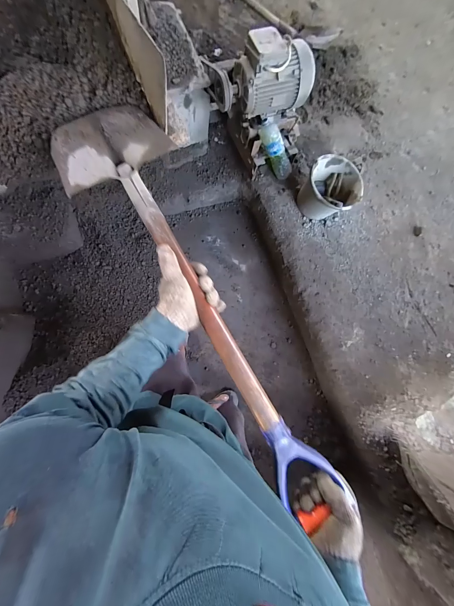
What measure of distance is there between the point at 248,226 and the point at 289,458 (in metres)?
1.155

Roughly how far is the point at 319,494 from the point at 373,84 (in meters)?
1.945

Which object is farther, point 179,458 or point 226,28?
point 226,28

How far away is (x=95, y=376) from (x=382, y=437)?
1.207 meters

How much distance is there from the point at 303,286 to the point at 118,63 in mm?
1014

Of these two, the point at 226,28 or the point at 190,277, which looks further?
the point at 226,28

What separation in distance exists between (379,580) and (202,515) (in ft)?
4.473

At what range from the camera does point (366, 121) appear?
1.386m

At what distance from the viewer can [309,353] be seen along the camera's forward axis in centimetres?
133.0

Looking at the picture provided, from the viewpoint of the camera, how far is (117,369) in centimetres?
39.9

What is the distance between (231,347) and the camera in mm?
453

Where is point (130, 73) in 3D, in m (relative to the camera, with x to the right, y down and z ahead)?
(-0.202, -0.480, 0.493)

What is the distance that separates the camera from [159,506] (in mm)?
176

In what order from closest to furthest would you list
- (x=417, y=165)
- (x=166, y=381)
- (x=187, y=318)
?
(x=187, y=318), (x=166, y=381), (x=417, y=165)

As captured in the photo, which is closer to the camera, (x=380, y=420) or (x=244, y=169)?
(x=380, y=420)

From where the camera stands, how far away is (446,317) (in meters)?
1.282

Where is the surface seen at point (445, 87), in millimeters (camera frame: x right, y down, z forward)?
(1211, -1202, 1383)

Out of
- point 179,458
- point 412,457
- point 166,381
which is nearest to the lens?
point 179,458

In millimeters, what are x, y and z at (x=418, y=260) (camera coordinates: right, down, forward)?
(965, -226, 1325)

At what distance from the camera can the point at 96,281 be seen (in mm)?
1241

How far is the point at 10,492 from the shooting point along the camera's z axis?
0.141m

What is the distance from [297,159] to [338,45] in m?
0.749

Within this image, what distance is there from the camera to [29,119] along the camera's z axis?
1.546 ft
